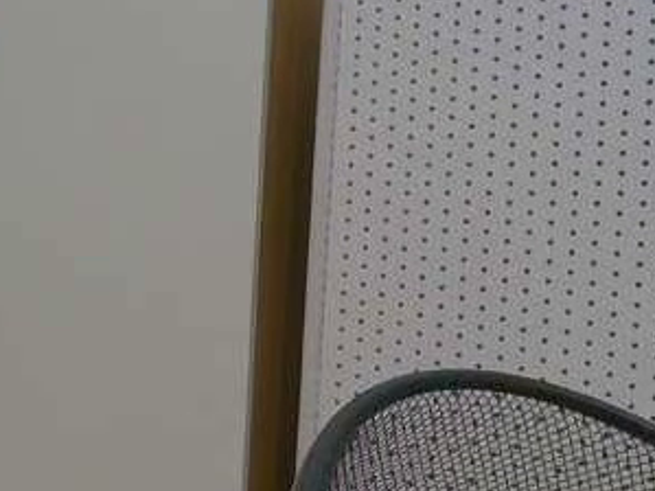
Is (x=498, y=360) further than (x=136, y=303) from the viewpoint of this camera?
No

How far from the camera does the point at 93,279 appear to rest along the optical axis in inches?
33.77

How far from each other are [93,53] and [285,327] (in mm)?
341

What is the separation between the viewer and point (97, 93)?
34.56 inches

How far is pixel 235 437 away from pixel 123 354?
143mm

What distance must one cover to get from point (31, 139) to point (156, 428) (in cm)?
33.0

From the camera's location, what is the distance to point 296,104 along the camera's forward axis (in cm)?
87.0

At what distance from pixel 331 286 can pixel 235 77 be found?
22.9 centimetres

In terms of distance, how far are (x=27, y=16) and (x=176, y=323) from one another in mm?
367

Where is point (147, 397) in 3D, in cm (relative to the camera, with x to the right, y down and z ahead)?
(-17.7, 15.0, 82.9)

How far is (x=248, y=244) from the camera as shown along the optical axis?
817mm

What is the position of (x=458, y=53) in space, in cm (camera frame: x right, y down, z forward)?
(10.8, -15.9, 75.6)

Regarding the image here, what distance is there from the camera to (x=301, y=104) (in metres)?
0.874

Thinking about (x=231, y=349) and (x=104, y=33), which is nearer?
(x=231, y=349)

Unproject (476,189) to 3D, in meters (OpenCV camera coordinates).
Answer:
(0.122, -0.045, 0.739)

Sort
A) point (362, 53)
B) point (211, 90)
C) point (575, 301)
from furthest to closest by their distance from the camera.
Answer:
point (211, 90), point (362, 53), point (575, 301)

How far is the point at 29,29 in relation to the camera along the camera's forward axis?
0.907m

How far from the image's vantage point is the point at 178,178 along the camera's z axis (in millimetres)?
844

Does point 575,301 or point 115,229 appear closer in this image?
point 575,301

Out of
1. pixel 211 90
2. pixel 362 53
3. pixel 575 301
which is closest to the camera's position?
pixel 575 301

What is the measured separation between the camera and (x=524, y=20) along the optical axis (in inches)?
29.35

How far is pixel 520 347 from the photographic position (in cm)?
71.4

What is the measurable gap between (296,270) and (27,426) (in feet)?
1.060
